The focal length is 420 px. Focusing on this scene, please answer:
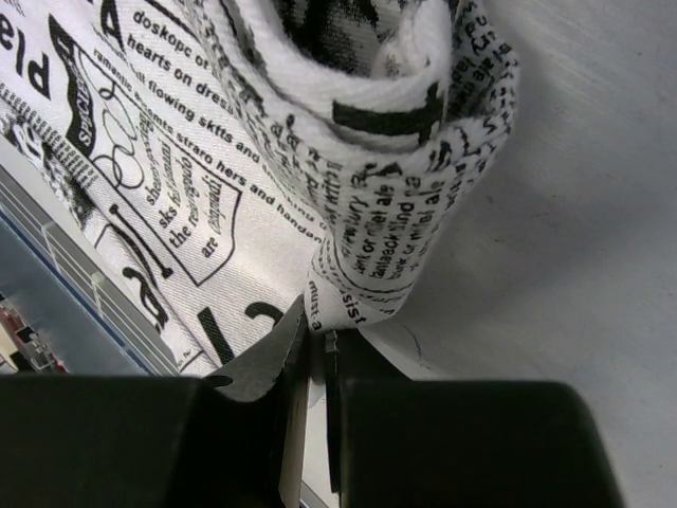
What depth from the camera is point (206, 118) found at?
0.126m

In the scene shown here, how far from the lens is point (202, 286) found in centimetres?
16.7

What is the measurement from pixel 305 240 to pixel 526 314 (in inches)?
2.62

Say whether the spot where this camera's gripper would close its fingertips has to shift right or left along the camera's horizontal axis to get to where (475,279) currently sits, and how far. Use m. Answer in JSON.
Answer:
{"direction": "right", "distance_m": 0.041}

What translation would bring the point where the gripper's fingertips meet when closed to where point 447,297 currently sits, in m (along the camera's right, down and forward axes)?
(0.036, -0.006, -0.036)

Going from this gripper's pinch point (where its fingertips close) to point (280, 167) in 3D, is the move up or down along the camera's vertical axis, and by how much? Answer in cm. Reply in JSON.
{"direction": "up", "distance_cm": 3.4}

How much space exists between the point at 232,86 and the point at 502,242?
66 millimetres

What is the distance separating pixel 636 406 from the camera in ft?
0.311

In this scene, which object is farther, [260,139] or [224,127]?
[224,127]

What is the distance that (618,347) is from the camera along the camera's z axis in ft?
0.297

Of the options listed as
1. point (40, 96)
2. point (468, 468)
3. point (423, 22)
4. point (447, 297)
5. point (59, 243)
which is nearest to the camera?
point (468, 468)

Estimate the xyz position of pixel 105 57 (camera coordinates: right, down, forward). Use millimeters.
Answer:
(-80, -70, 141)

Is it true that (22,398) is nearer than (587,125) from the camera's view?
Yes

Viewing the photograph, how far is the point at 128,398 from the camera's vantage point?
33 millimetres

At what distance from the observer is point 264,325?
16.2 cm

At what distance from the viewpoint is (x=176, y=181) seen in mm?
154

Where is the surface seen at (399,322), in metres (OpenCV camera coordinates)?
(0.019, 0.020, 0.131)

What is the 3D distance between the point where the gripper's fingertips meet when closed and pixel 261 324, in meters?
0.028

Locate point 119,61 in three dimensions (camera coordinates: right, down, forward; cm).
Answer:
(-7.3, -6.6, 13.6)

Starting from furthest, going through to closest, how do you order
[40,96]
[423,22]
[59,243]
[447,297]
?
[59,243] > [40,96] > [447,297] > [423,22]

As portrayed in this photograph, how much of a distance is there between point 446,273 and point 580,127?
47 millimetres

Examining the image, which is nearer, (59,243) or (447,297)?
(447,297)

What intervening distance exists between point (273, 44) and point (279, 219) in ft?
0.231

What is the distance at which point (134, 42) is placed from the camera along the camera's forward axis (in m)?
0.124

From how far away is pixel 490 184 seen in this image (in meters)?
0.090

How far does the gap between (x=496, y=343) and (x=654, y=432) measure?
0.039 meters

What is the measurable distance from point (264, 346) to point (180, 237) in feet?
0.297
